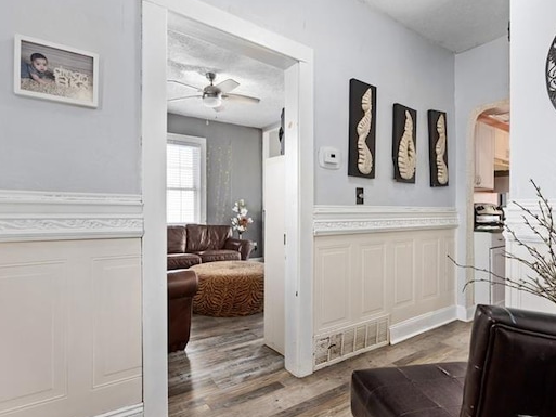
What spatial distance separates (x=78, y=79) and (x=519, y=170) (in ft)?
7.05

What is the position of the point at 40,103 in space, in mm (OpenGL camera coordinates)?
(-1032, 457, -1439)

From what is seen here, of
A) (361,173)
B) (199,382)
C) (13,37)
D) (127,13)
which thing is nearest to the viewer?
(13,37)

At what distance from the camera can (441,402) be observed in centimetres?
109

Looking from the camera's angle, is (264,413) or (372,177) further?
(372,177)

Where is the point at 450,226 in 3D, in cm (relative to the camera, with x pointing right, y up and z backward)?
(182, -20, -340)

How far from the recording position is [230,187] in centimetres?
656

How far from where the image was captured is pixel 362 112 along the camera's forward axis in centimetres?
262

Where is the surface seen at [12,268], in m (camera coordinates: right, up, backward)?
(-1.12, -0.25, -1.39)

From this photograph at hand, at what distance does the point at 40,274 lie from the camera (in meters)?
1.44

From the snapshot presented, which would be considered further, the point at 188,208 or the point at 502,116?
the point at 188,208

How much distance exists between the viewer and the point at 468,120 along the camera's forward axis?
3.39 m

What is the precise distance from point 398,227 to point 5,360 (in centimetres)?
272

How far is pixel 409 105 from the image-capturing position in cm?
303

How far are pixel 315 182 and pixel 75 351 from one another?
1714 millimetres

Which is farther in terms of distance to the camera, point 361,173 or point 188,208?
point 188,208

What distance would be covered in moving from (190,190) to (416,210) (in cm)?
425

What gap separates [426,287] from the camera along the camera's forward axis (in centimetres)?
314

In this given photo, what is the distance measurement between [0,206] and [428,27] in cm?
349

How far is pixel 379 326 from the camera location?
2.72m

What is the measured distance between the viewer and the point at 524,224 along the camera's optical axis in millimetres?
1593

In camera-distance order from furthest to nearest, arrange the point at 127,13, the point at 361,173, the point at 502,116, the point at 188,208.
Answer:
the point at 188,208 → the point at 502,116 → the point at 361,173 → the point at 127,13

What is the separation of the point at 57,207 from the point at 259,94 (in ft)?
12.7
